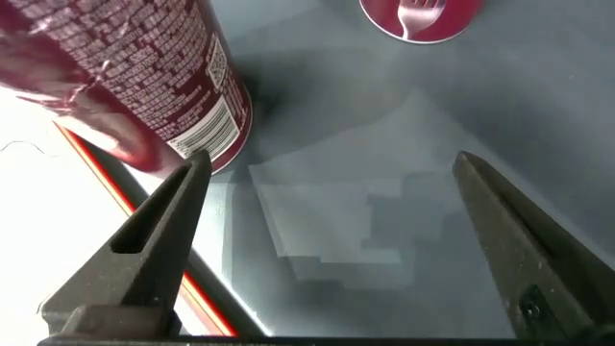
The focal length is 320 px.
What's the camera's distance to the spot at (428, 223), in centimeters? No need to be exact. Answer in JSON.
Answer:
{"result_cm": 13}
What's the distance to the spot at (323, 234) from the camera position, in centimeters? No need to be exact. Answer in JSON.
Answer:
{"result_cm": 14}
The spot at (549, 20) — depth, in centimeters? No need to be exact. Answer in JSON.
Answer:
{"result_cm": 16}
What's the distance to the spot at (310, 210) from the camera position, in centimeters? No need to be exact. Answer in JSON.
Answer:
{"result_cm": 14}
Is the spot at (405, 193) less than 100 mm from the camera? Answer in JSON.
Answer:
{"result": false}
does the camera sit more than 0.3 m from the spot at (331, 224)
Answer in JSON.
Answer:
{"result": false}
